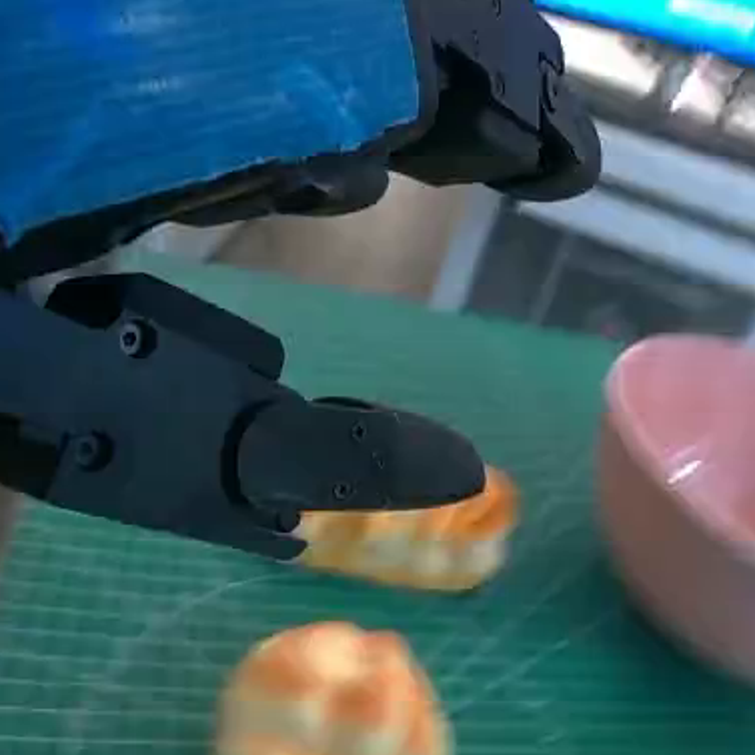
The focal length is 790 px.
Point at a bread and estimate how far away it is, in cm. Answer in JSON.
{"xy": [331, 739], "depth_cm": 22.3}
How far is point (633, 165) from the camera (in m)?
0.991
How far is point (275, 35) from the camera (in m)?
0.065
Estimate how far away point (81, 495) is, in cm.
7.9
